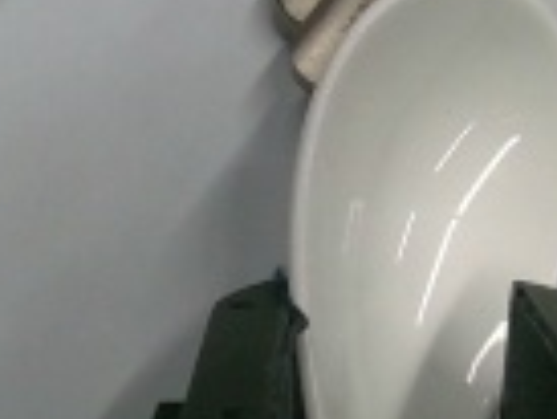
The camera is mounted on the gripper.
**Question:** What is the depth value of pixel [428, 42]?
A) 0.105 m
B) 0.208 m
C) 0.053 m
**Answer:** A) 0.105 m

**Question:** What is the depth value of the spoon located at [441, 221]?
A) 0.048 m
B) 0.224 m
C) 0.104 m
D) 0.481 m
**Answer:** C) 0.104 m

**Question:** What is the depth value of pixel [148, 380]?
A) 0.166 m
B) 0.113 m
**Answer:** B) 0.113 m

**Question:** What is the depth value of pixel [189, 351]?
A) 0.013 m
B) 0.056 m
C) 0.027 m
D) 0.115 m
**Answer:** D) 0.115 m

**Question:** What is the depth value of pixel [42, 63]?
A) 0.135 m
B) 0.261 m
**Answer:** A) 0.135 m

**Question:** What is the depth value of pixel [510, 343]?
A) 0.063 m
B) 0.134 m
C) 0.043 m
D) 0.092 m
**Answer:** D) 0.092 m

